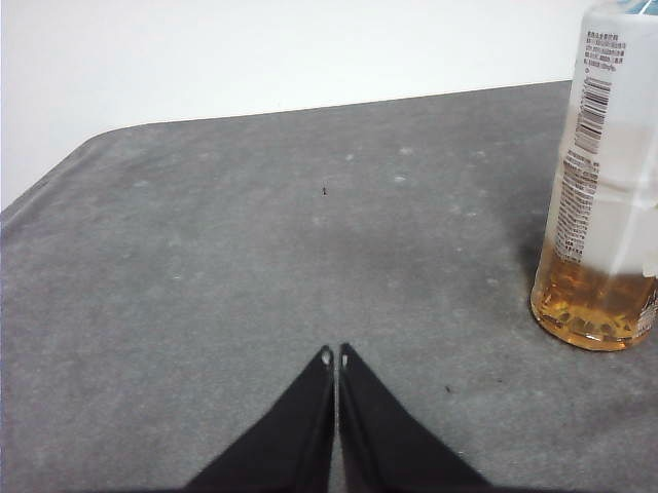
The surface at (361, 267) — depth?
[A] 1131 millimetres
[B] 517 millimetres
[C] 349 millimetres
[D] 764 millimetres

[C] 349 millimetres

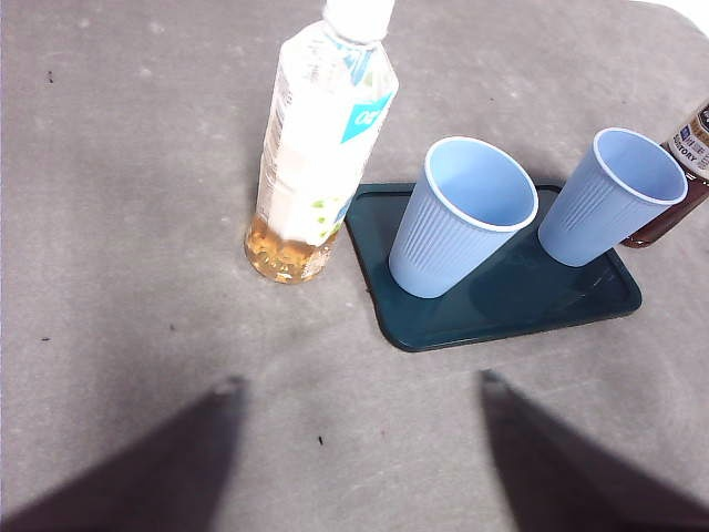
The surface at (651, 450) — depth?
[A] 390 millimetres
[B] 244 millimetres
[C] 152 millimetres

[A] 390 millimetres

